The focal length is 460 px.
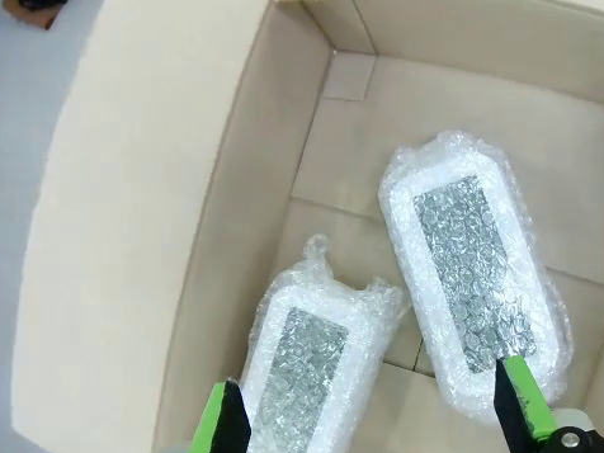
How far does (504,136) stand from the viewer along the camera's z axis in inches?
11.58

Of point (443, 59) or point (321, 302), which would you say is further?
point (443, 59)

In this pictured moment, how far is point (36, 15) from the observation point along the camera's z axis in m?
1.905

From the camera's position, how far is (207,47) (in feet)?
0.844

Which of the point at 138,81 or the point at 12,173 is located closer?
the point at 138,81

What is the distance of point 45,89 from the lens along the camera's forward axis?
1801 millimetres

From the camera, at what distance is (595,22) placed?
191mm

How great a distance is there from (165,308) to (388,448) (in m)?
0.184

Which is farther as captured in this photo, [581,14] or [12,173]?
[12,173]

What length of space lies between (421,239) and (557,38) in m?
0.147

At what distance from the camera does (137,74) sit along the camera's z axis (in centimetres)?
26.4

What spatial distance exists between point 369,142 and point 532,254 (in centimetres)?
14.6

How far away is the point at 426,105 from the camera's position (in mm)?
317

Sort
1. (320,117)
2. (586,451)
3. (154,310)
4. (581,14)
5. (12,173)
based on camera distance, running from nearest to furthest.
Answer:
(586,451) → (581,14) → (154,310) → (320,117) → (12,173)

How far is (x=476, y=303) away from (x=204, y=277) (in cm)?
16.0

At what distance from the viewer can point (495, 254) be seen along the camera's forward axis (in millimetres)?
241

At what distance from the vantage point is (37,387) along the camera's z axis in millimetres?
269

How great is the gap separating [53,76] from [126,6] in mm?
1902

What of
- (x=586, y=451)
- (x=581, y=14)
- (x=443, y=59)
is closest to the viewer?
(x=586, y=451)

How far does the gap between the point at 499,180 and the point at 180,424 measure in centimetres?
25.1

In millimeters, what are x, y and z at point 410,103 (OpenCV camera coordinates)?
(78, -91, 321)

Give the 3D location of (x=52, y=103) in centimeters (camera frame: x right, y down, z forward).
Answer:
(-110.2, -54.5, 176.7)

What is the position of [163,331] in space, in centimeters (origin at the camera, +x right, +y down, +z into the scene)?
(-8.2, 6.0, 25.5)
